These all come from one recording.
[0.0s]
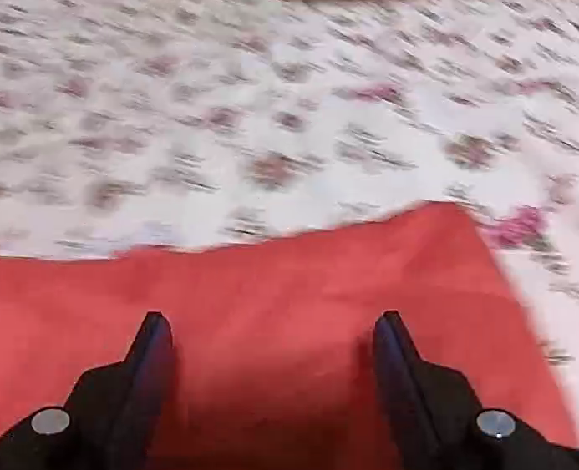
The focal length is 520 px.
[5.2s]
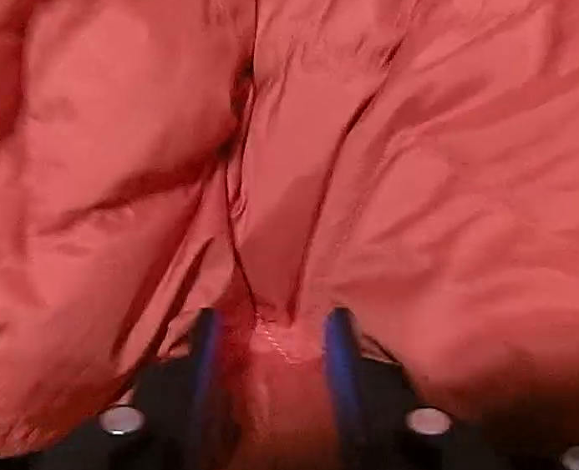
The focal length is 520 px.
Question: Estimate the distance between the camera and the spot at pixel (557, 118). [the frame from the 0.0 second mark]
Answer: 9.9 inches.

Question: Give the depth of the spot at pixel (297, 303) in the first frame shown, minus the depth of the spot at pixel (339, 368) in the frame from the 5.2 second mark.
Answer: 1.7 inches.

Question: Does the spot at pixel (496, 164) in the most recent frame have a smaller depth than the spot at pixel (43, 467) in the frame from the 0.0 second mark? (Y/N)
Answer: N.

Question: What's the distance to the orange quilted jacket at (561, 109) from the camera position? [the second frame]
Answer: 5.2 inches.

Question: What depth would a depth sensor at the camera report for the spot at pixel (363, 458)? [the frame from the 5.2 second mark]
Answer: 2.9 inches.

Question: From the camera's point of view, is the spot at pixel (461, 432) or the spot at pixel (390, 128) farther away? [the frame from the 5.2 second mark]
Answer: The spot at pixel (390, 128).

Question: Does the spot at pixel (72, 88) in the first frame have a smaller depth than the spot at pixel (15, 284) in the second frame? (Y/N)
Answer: N.

